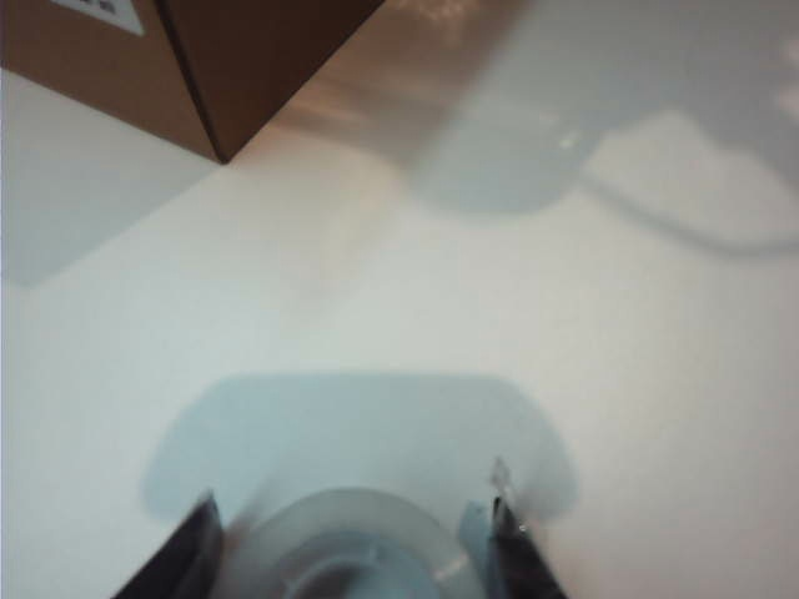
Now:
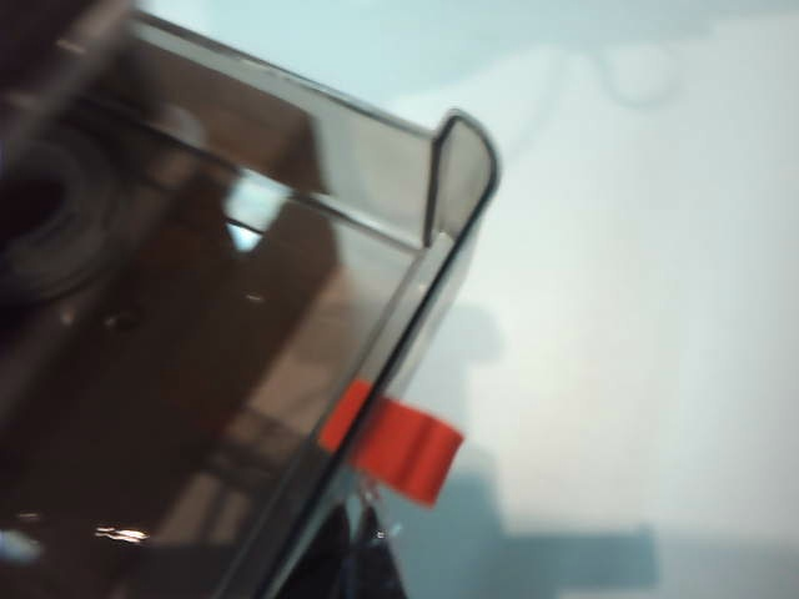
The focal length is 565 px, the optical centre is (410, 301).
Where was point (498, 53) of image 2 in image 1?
out of view
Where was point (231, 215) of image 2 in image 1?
out of view
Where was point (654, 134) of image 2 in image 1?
out of view
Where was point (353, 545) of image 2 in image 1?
on the gripper
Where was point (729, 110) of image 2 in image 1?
out of view
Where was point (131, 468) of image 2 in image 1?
out of view
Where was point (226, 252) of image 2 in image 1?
out of view
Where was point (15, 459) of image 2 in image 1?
out of view
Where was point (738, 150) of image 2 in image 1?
out of view
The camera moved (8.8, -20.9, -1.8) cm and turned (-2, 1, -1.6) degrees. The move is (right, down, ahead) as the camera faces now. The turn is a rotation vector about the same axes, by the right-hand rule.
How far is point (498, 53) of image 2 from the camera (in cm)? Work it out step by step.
In image 1: out of view, so can't triangulate
Depth: about 33.3 cm
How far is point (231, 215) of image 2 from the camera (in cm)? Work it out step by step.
In image 1: out of view, so can't triangulate
Depth: about 27.3 cm
